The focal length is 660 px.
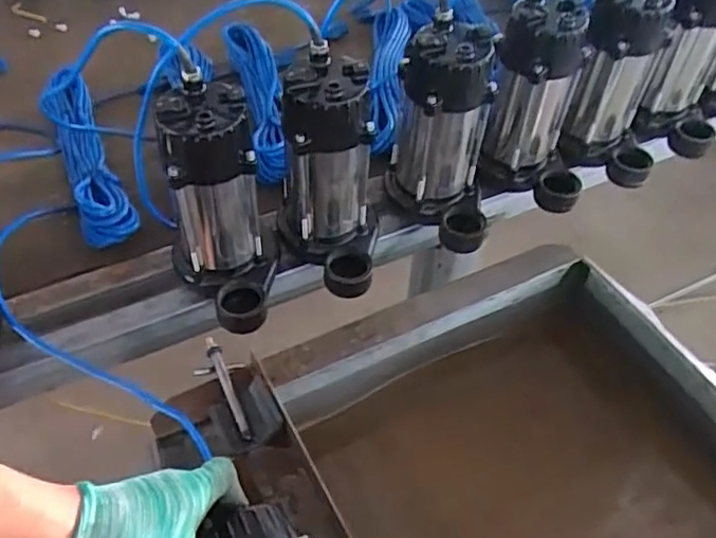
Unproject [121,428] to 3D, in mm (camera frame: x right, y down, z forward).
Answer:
(-415, 278, 1151)

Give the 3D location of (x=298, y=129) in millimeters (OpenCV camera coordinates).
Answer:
(-60, -140, 665)

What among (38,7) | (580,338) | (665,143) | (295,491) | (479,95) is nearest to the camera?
(295,491)

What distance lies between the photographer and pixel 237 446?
0.666 m

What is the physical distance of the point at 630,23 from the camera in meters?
0.811

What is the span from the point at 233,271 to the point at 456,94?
1.046 ft

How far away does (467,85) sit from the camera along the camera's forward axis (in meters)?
0.722

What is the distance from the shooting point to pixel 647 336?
2.613 ft

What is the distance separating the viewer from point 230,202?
878 mm

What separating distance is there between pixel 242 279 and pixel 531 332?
0.428m

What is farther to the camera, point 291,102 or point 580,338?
point 580,338

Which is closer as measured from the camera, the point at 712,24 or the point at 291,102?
the point at 291,102

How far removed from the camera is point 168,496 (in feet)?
1.529

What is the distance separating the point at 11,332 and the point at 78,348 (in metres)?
0.072

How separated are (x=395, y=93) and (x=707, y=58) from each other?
43.7 cm

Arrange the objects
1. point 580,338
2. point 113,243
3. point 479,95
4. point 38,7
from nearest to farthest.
point 479,95
point 113,243
point 580,338
point 38,7

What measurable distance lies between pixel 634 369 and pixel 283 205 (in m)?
0.511

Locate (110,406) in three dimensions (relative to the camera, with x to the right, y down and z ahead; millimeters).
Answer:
(-429, 237, 1139)

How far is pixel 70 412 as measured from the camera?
1.124m

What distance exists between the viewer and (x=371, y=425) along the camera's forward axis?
3.103ft

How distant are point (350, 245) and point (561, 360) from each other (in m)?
0.349

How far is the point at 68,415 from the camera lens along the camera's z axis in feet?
3.694

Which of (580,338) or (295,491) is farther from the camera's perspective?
(580,338)
